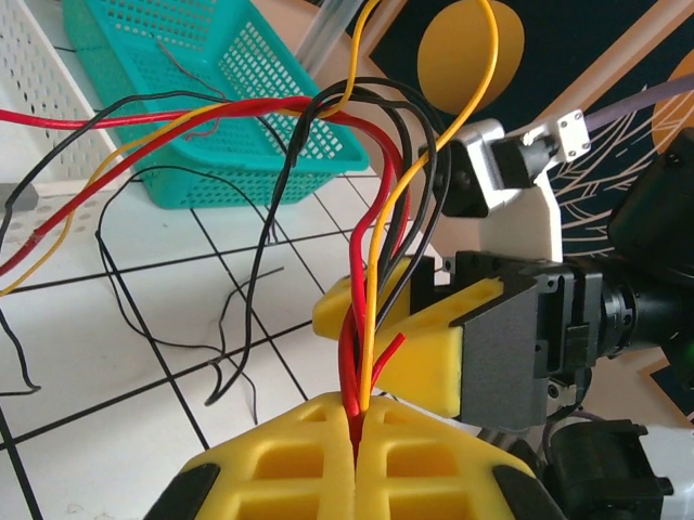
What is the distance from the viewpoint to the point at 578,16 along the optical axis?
59.4cm

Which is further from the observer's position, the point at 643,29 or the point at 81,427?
the point at 643,29

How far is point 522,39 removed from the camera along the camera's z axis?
2.104ft

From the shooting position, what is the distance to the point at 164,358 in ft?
1.07

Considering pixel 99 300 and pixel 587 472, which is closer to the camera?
pixel 99 300

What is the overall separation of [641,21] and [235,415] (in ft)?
2.22

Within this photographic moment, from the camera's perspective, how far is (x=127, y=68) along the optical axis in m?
0.34

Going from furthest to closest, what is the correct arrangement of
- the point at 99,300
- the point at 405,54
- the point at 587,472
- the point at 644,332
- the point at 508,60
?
the point at 405,54 → the point at 508,60 → the point at 587,472 → the point at 99,300 → the point at 644,332

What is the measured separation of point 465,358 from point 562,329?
0.159 feet

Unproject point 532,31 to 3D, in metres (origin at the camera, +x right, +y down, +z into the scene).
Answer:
(0.280, -0.343, 0.632)

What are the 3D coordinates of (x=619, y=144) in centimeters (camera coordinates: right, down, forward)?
(38.2, -16.4, 59.1)

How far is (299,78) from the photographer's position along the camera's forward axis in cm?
55.9

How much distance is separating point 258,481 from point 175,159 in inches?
13.23

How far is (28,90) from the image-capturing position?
36.8 cm

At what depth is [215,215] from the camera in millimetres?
455

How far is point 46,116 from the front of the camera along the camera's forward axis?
35.8 centimetres

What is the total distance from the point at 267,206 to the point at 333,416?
1.494ft
